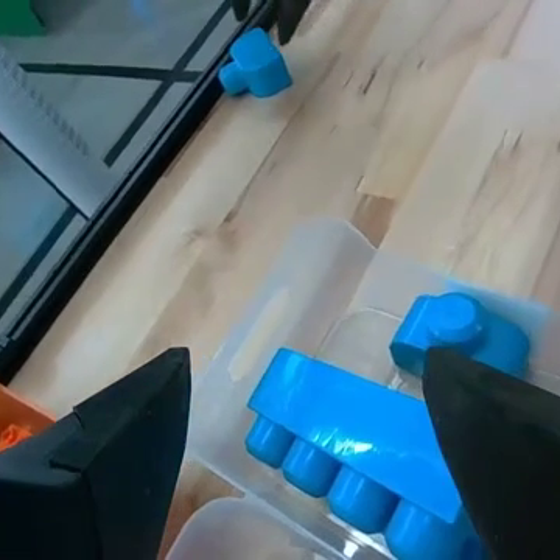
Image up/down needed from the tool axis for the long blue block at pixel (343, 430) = Down
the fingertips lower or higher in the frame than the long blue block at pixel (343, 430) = Higher
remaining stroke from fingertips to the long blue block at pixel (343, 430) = 3.6 in
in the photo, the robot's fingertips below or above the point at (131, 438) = Above
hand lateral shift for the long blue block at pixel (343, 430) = Right: 1.0 in
